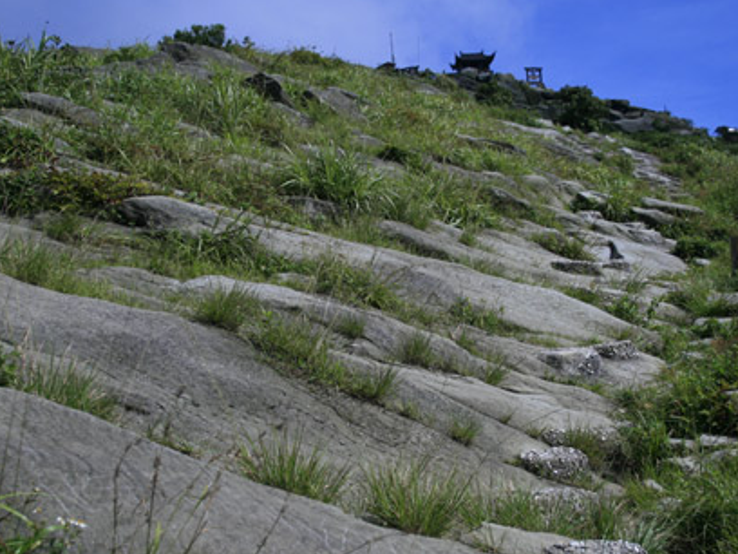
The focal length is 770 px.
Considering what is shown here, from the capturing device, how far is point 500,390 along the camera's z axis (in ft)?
20.2

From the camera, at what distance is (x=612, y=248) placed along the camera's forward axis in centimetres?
1327

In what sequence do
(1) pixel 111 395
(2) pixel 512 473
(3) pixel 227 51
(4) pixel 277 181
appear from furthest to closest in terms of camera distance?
(3) pixel 227 51
(4) pixel 277 181
(2) pixel 512 473
(1) pixel 111 395

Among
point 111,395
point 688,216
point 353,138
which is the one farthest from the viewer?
point 688,216

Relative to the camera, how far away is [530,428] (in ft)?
18.4

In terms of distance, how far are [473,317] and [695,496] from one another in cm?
356

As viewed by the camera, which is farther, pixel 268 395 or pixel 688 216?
pixel 688 216

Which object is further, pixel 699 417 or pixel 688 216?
pixel 688 216

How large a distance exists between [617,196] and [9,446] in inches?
624

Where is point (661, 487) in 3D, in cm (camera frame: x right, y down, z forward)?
(188, 135, 484)

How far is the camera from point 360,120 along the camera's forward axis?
1659cm

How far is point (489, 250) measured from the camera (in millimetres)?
11053

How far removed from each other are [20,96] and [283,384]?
812 centimetres

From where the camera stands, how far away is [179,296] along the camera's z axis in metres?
5.99

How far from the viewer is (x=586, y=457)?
529 centimetres

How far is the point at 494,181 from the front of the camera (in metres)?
14.8

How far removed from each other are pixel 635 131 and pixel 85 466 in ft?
104

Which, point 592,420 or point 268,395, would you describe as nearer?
point 268,395

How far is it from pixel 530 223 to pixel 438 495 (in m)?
10.6

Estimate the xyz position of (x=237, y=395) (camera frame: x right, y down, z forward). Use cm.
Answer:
(-78, 71, 458)

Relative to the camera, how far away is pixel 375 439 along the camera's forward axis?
4696 mm

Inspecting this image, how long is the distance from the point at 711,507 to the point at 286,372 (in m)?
2.69

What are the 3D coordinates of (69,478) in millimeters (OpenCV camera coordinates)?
(-1077, 728, 2780)
